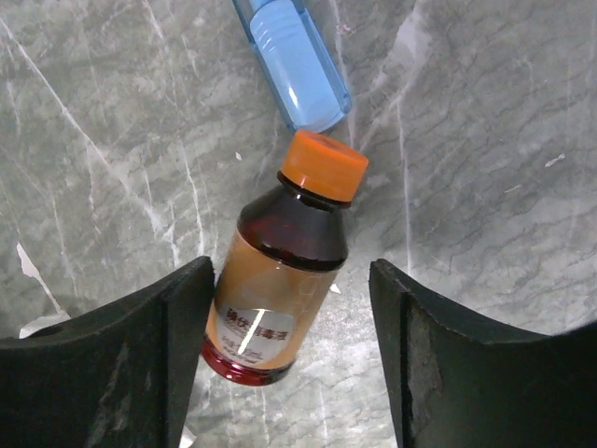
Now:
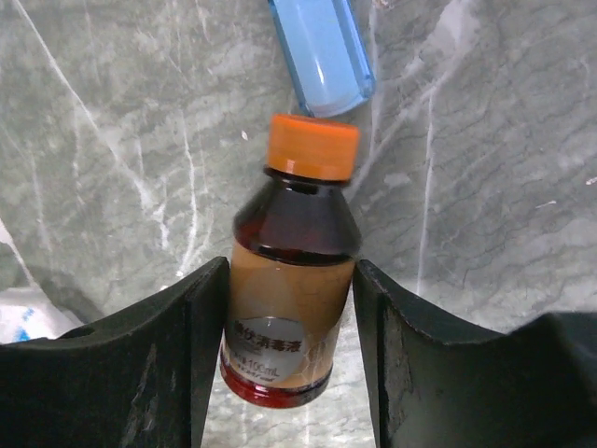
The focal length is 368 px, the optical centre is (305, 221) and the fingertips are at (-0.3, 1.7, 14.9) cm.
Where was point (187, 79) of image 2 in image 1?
[183, 112]
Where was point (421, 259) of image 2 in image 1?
[408, 250]
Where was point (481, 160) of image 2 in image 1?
[450, 155]
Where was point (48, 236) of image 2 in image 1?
[71, 266]
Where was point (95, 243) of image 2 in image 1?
[114, 267]
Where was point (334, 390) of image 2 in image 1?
[345, 383]
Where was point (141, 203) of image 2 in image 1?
[152, 227]
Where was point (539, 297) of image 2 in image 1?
[520, 273]
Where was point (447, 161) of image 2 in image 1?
[420, 160]
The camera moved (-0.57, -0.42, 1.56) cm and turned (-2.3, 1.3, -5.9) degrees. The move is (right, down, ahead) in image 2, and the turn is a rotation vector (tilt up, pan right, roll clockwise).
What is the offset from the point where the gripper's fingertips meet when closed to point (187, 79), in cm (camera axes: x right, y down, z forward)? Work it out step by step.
In image 1: (183, 112)
Lens distortion: small
Corrected for the turn = (183, 112) rotated by (2.3, -1.3, 5.9) degrees = (185, 82)
Shift in y = 82 - 79 = 3 px, too small to triangulate
Depth by eye: about 14.5 cm
Right of the camera = (x - centre x) * depth / focal length = (187 - 305) * 14.5 / 368 = -4.6 cm
Down from the camera = (y - centre y) * depth / focal length = (79 - 221) * 14.5 / 368 = -5.6 cm
Offset = (right, down, depth) - fingertips = (-4.6, -5.6, 14.5) - (-0.3, 1.7, 14.9) = (-4.3, -7.3, -0.4) cm
Between the fingers? no
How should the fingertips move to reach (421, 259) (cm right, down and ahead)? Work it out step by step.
In image 1: (408, 250)
Lens distortion: small
Corrected for the turn = (408, 250) rotated by (2.3, -1.3, 5.9) degrees = (396, 245)
Shift in x = 396 - 421 = -25 px
Pixels from centre = 396 - 305 = 91 px
Depth = (focal length * move right - pixels from centre * move ahead) / shift = (368 * (-0.57) - 91 * 1.56) / (-25) = (-209.76 - 141.96) / (-25) = -351.72 / (-25) = 14.1 cm
Right of the camera = (x - centre x) * depth / focal length = (421 - 305) * 14.1 / 368 = 4.4 cm
Down from the camera = (y - centre y) * depth / focal length = (259 - 221) * 14.1 / 368 = 1.5 cm
Offset = (right, down, depth) - fingertips = (4.4, 1.5, 14.1) - (-0.3, 1.7, 14.9) = (4.7, -0.2, -0.8) cm
Between the fingers? maybe
